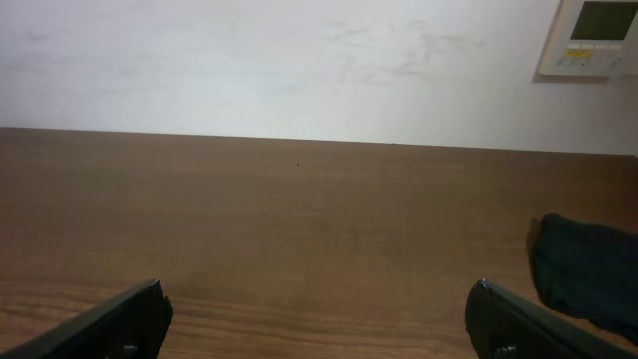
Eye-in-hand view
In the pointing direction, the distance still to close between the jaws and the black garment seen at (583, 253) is 21.3 centimeters.
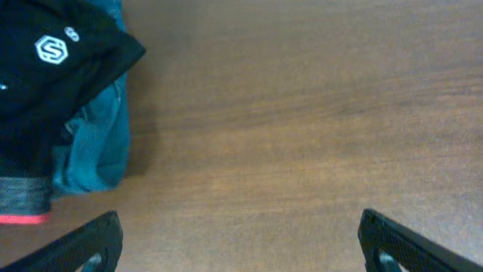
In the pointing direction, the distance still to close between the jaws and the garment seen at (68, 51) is 17.0 centimeters.
